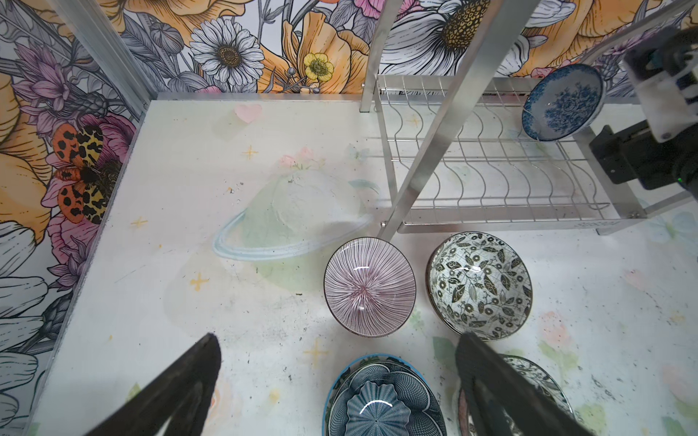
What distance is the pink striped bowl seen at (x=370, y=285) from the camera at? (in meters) 0.345 m
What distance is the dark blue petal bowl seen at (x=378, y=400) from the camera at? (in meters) 0.280 m
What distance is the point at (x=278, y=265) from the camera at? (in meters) 0.360 m
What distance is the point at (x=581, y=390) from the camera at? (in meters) 0.316 m
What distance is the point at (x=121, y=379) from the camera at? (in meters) 0.291 m
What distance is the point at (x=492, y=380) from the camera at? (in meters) 0.078 m
